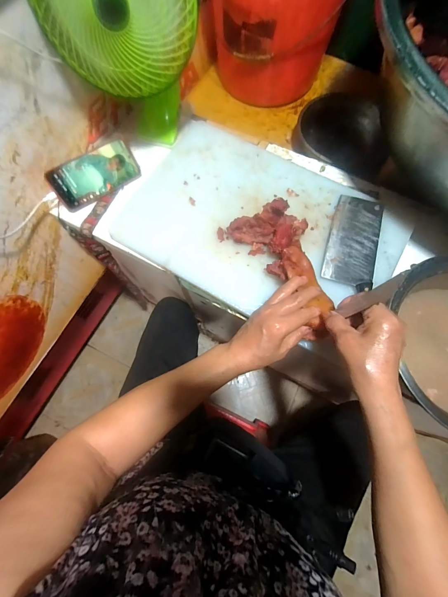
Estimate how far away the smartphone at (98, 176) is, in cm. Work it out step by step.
Opposite edges: (55, 194), (132, 154)
True span parallel to the image plane ≈ 17.0 cm
Span in the image = √((132 − 55)² + (194 − 154)²) = 87 px
Focal length ≈ 260 px
Depth = focal length × true span / span in the image = 260 × 17.0 / 87 = 50.8 cm
